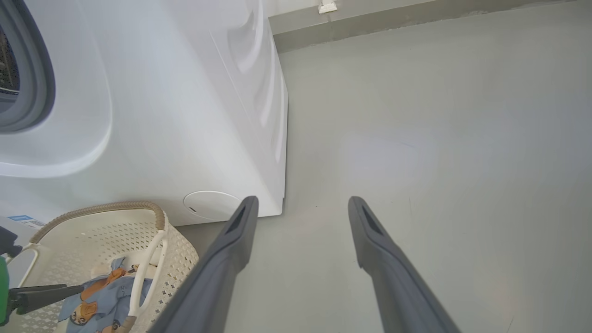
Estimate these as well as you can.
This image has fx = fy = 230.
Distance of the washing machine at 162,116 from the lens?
Around 10.0 in.
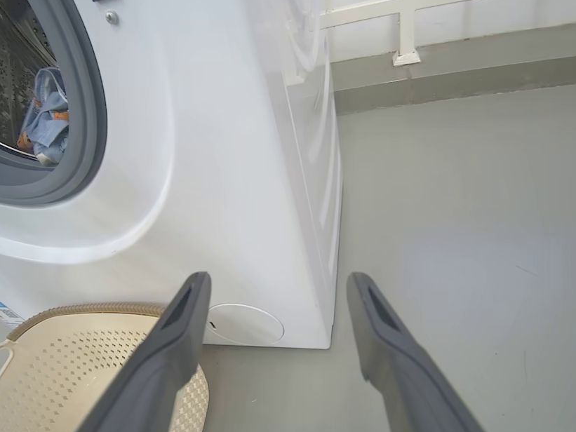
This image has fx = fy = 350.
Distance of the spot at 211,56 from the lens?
Around 8.9 in.
